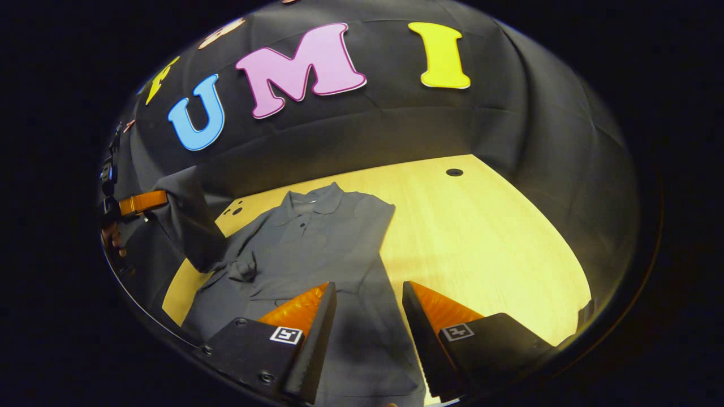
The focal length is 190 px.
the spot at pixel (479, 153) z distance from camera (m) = 0.551
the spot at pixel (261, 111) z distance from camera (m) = 0.408
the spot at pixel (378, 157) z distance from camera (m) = 0.596
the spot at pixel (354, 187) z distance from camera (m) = 0.548
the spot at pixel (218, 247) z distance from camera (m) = 0.409
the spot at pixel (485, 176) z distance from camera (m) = 0.430
